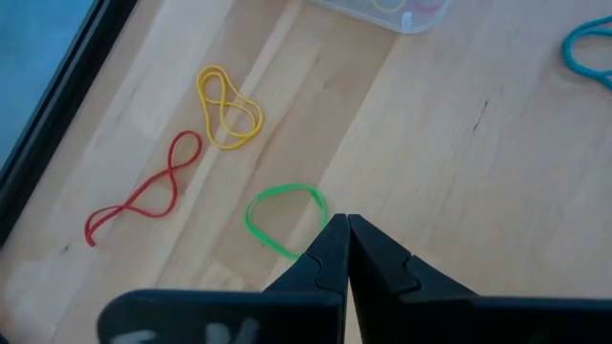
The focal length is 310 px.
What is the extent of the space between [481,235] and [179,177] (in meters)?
0.22

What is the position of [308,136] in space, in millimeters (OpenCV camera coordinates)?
(0, -29, 227)

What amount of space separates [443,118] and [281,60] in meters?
0.13

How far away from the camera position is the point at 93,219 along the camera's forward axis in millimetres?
265

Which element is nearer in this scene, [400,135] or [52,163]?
[400,135]

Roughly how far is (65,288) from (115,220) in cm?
7.3

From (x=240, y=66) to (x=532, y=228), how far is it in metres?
0.23

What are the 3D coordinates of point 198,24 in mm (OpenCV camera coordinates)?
(-96, -132, 267)

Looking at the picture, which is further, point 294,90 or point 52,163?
point 52,163

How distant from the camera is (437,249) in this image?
0.19 metres

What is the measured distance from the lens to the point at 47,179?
0.28 meters

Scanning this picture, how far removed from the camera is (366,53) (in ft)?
0.74

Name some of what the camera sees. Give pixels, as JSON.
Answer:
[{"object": "red band", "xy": [143, 200]}, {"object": "yellow band", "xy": [229, 109]}, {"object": "green band", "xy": [277, 215]}]

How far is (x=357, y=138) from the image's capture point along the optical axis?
218 mm

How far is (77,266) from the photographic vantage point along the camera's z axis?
26.1 cm

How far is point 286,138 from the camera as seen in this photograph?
0.759 feet

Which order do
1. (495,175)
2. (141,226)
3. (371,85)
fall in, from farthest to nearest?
(141,226) → (371,85) → (495,175)

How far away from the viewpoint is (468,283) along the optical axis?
187mm
